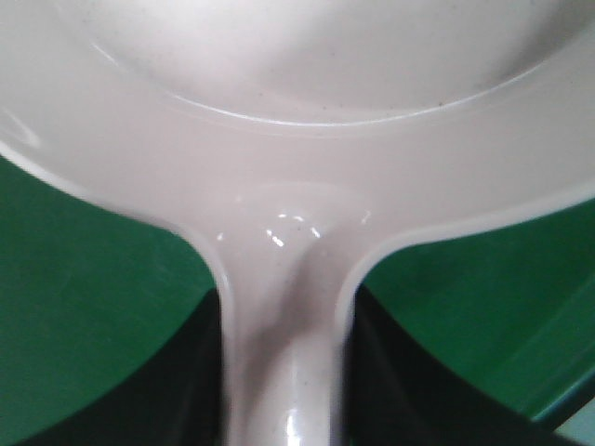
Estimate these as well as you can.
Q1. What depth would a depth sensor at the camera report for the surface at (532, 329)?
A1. 193 millimetres

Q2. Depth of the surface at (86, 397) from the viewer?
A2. 262 millimetres

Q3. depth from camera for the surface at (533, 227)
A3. 175 millimetres

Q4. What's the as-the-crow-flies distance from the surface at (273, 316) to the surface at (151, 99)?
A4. 84 millimetres

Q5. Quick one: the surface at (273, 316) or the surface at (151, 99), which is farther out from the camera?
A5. the surface at (151, 99)

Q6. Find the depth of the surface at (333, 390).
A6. 72 millimetres

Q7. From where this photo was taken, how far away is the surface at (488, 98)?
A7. 126 millimetres

